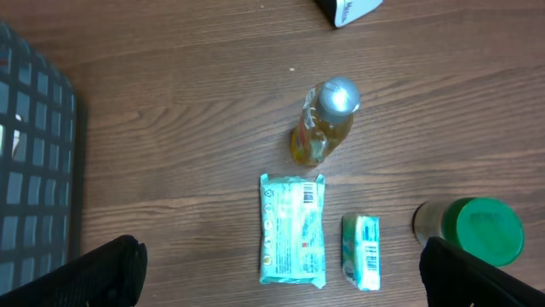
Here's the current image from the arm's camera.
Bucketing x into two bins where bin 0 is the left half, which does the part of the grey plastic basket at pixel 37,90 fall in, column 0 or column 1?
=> column 0
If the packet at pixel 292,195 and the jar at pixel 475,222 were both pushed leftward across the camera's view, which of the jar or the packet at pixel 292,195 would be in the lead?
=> the packet
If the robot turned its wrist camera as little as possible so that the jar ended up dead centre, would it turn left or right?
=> right
